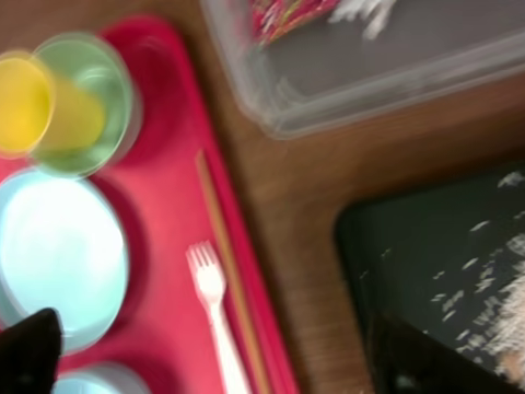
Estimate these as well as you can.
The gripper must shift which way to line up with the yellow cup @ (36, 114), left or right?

left

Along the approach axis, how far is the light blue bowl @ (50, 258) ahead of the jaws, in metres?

0.235 metres

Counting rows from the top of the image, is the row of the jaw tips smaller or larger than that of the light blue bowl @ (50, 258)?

larger

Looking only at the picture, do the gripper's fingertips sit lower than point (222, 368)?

no

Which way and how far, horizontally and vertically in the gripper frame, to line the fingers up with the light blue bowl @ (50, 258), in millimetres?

left 172 millimetres, down 141 millimetres

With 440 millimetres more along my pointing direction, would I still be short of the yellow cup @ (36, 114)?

no

